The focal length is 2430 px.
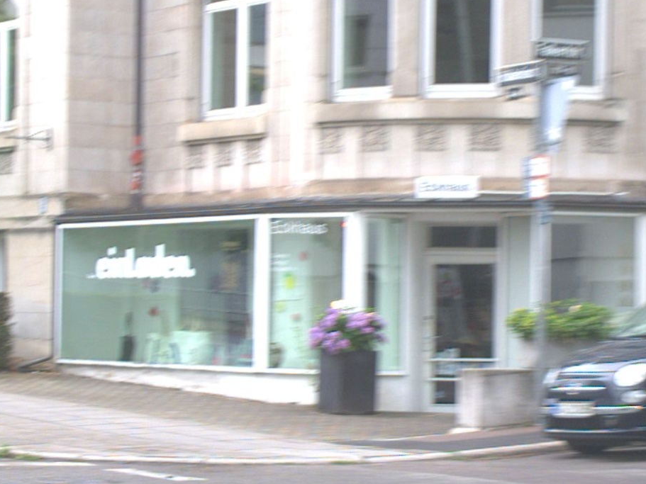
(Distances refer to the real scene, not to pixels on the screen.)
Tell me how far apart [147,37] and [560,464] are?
43.8 feet

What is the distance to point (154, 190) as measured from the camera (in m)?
33.0

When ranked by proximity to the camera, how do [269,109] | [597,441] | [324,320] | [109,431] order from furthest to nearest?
[269,109], [324,320], [109,431], [597,441]

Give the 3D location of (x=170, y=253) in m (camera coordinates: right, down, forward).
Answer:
(-2.05, 0.15, 32.59)

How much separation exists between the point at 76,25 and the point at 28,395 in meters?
5.84

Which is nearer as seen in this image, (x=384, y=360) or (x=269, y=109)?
(x=384, y=360)

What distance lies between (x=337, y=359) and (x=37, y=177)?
27.1 ft

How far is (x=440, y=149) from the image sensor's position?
1106 inches

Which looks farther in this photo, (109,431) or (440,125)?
(440,125)

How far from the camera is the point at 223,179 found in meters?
31.9

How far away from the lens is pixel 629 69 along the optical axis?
2827 cm

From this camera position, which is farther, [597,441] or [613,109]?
[613,109]

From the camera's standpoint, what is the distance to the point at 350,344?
26.7 m

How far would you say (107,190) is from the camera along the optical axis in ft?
107

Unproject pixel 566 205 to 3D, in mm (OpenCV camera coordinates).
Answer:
(2774, -411, 27819)

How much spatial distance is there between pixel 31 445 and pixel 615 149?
8484 millimetres

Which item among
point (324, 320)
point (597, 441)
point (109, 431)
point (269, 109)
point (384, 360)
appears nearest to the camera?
point (597, 441)

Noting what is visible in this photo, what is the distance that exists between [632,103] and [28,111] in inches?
393

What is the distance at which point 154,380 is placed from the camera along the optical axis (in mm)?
30690

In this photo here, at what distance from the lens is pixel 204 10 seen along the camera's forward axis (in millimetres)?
32298

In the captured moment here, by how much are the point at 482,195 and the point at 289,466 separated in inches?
286

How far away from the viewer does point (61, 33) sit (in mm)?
33297

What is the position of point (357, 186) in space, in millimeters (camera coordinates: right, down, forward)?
(400, -645, 28655)
